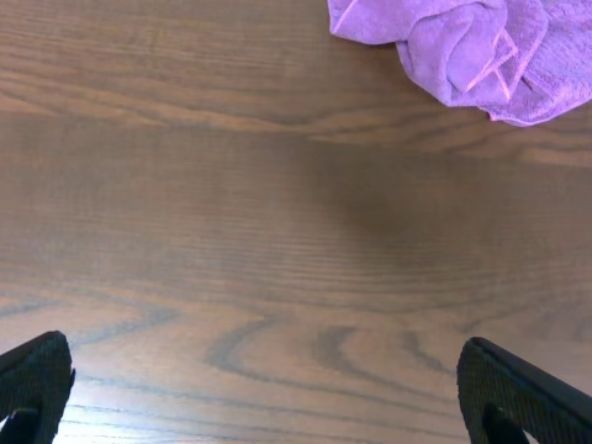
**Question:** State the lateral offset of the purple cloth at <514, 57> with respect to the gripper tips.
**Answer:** 25.5 centimeters right

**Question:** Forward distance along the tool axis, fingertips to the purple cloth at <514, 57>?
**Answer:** Roughly 36.4 centimeters

